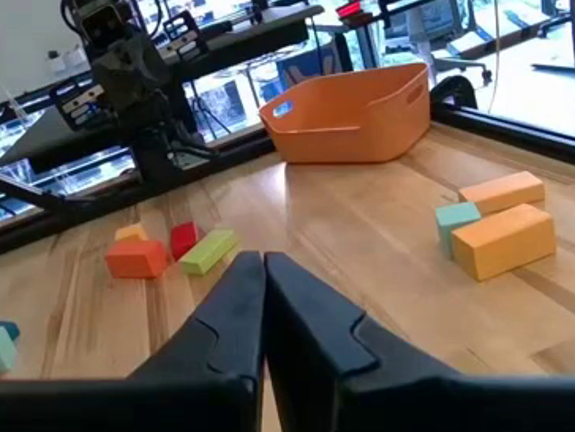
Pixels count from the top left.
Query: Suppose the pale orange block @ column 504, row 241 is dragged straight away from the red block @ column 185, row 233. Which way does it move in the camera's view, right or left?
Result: right
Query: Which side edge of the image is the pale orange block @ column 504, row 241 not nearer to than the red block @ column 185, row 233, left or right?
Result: left
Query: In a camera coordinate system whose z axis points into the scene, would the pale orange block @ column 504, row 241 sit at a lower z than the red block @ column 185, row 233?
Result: yes
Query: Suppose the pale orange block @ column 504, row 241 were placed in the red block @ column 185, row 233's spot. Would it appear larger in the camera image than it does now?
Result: no
